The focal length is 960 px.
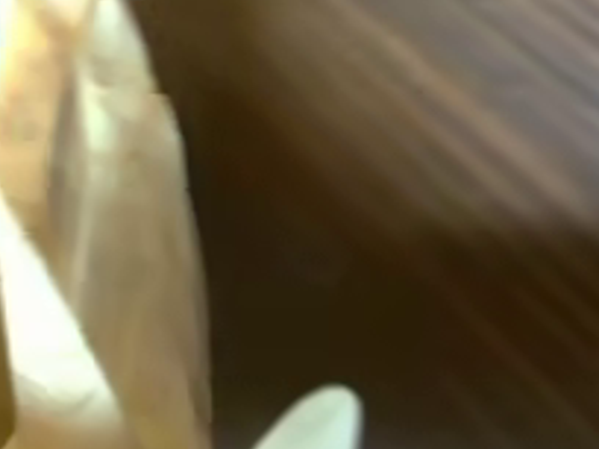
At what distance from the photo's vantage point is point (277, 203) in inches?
6.01

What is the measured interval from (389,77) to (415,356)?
39 mm

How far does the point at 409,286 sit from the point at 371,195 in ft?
0.04

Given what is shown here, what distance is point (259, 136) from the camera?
15.4cm

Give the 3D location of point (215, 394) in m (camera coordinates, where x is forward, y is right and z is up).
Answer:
(0.168, -0.015, -0.030)

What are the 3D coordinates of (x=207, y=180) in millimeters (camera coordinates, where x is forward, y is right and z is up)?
(162, -16, 7)

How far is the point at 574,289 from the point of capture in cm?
12.5

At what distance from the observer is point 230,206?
15.9 cm

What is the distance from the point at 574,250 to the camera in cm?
12.4

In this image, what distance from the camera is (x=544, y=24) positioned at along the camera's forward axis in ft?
0.40

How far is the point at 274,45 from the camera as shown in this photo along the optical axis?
0.15 meters

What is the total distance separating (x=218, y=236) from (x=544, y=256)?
0.06 m

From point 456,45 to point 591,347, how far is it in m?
0.04

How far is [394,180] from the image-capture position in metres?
0.14

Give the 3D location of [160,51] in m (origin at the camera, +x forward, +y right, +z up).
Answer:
(0.165, -0.024, 0.030)

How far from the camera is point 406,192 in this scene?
13.7cm
